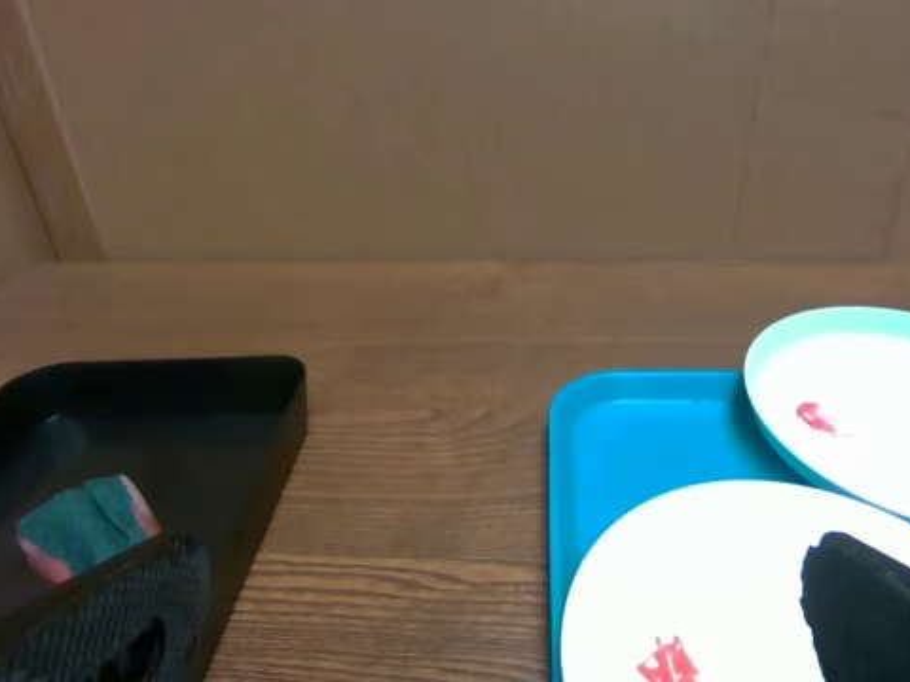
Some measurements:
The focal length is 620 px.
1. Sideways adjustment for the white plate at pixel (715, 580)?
10cm right.
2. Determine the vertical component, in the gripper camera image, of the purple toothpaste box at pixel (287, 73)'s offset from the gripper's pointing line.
Not visible.
